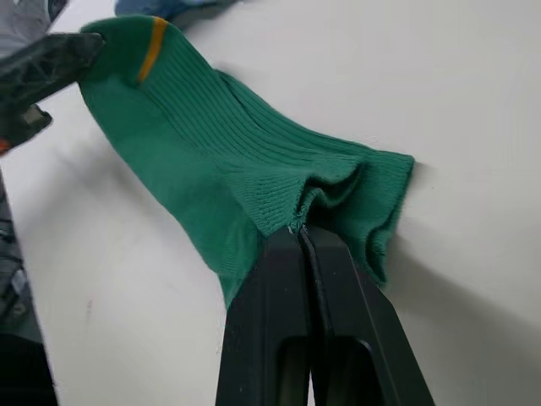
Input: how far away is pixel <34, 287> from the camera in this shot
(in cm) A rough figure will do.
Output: 25 cm
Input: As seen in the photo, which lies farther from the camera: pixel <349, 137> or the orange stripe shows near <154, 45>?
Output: The orange stripe shows near <154, 45>
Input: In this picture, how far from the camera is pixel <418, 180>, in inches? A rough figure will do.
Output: 5 in
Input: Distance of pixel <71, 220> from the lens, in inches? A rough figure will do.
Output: 10 in
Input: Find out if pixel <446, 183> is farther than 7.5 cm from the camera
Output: Yes
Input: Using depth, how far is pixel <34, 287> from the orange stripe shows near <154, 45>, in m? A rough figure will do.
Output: 0.20 m
